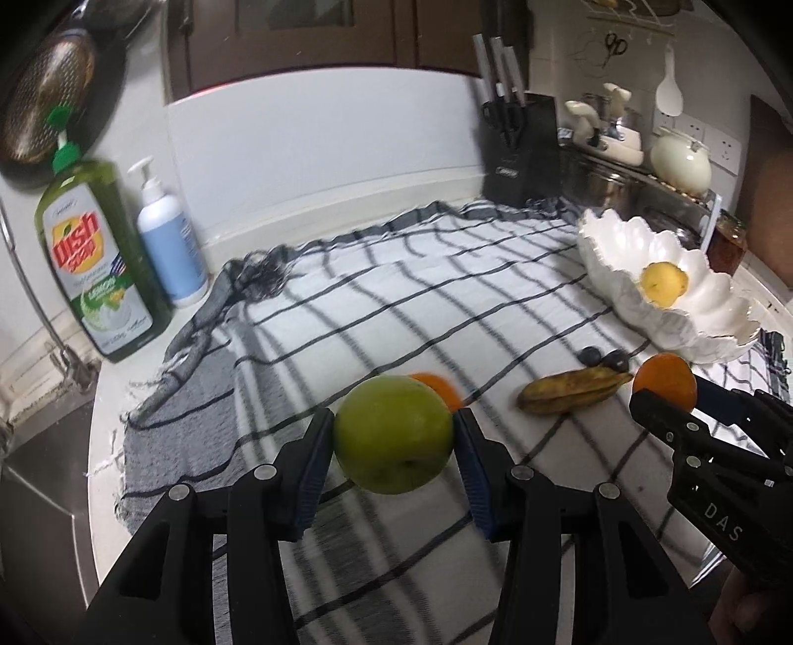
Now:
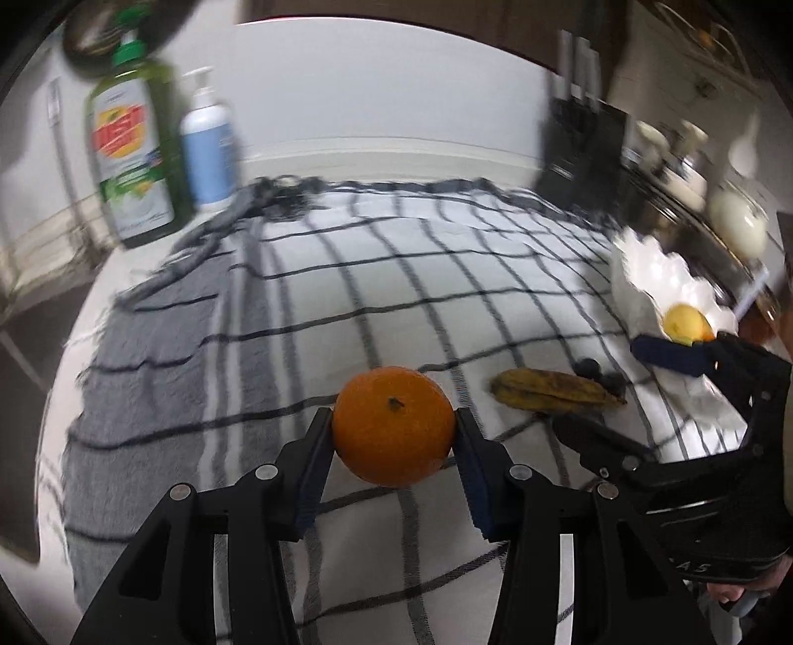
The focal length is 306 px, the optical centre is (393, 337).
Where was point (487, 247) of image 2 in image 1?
[465, 271]
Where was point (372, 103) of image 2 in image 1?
[314, 157]
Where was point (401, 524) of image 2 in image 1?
[483, 549]
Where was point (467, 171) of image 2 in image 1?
[419, 199]
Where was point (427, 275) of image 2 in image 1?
[422, 317]
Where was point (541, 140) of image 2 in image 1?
[478, 146]
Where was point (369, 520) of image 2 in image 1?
[455, 556]
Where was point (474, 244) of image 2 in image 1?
[452, 272]
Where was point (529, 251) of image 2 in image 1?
[503, 262]
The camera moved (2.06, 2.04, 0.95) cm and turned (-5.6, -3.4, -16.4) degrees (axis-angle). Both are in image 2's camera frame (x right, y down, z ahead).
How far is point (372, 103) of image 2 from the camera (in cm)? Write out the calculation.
Match in image 1: (314, 157)
Lens distortion: too large to triangulate
Depth by eye ≈ 33.4 cm
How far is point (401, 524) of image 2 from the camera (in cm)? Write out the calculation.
Match in image 1: (483, 549)
Lens distortion: too large to triangulate
Depth by eye ≈ 13.3 cm
